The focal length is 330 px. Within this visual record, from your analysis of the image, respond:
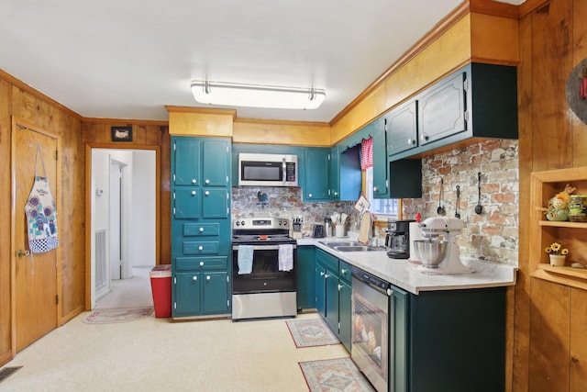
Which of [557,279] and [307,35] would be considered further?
[307,35]

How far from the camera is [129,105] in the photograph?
3650 mm

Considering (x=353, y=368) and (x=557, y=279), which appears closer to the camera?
(x=557, y=279)

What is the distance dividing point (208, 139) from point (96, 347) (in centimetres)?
241

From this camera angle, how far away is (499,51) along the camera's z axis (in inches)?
73.6

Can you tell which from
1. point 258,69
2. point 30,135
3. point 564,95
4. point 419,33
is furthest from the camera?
point 30,135

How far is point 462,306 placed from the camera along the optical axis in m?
1.90

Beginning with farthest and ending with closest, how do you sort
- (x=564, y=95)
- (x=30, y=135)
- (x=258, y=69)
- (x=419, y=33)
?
1. (x=30, y=135)
2. (x=258, y=69)
3. (x=419, y=33)
4. (x=564, y=95)

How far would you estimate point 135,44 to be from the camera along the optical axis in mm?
2275

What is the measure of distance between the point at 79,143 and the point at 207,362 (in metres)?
3.19

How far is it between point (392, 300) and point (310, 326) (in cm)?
180

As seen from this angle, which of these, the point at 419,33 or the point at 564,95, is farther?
the point at 419,33

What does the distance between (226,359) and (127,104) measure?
9.32 ft

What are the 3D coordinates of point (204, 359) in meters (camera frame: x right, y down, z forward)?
(-0.78, 1.43, 2.88)

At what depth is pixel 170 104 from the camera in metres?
3.63

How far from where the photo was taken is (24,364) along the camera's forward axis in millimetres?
2805

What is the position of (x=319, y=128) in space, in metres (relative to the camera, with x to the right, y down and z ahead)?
(0.35, -0.89, 4.38)

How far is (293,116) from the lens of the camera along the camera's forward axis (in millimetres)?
4055

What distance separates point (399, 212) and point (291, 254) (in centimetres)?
136

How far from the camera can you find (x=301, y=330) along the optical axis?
137 inches

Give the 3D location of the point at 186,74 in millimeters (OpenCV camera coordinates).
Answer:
(-908, -1029, 2787)

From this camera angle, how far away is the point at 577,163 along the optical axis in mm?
1591

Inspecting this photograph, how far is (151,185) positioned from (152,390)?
5.40m
